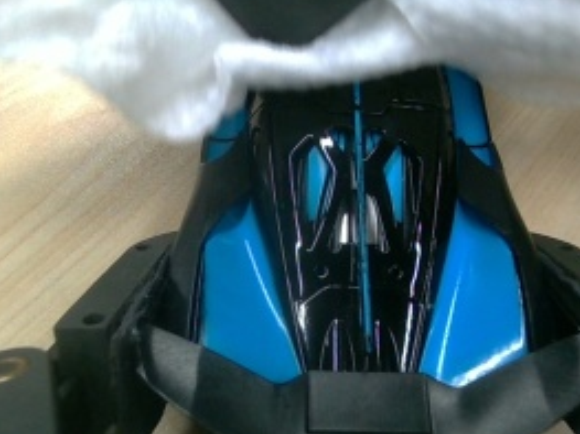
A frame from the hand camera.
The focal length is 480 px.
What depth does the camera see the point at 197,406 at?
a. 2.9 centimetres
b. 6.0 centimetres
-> b.
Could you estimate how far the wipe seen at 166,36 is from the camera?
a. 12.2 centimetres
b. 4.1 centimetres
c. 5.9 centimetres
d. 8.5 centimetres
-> d.
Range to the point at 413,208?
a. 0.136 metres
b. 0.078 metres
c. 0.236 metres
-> b.
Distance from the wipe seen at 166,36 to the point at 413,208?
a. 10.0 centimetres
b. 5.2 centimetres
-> b.
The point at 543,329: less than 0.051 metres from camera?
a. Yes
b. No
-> b.
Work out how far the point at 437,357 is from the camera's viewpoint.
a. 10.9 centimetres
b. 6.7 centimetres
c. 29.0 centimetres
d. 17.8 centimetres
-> b.
